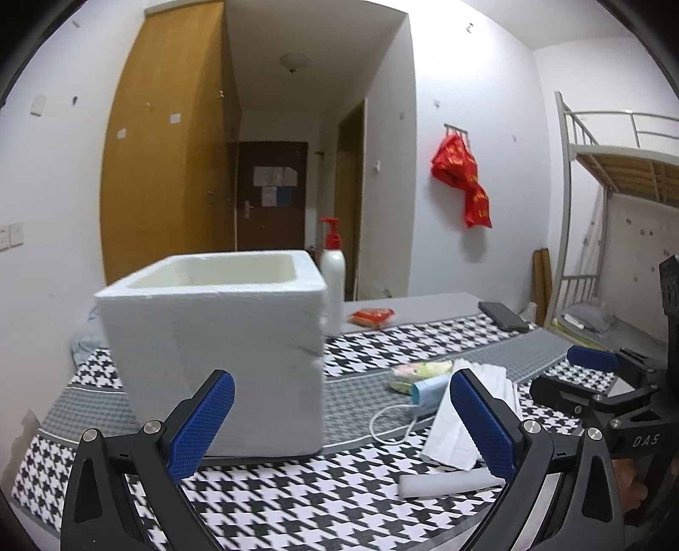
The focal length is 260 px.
Question: In this picture, how far from the camera is the white foam roll at (450, 483)? In feet, please. Reply in plain English.
Answer: The camera's distance to the white foam roll at (450, 483) comes out to 0.5 feet.

Question: Please give distance of the white foam box at (212, 339) from the pastel packet at (416, 371). In feet, please. Reply in plain English.
Answer: The straight-line distance between the white foam box at (212, 339) and the pastel packet at (416, 371) is 0.8 feet.

Question: Tell me how far into the scene the pastel packet at (416, 371) sits, measured from the camera. In feet, please. Reply in plain English.
Answer: The pastel packet at (416, 371) lies at roughly 1.0 feet from the camera.

